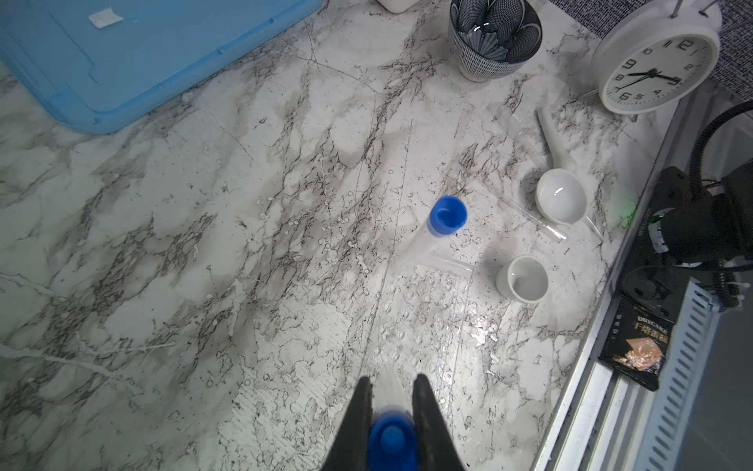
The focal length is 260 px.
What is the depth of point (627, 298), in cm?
29.5
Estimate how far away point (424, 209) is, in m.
0.298
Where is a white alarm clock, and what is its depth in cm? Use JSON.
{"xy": [655, 57], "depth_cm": 30.2}
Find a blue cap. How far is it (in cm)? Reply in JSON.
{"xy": [448, 216], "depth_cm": 12.2}
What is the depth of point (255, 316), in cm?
24.7
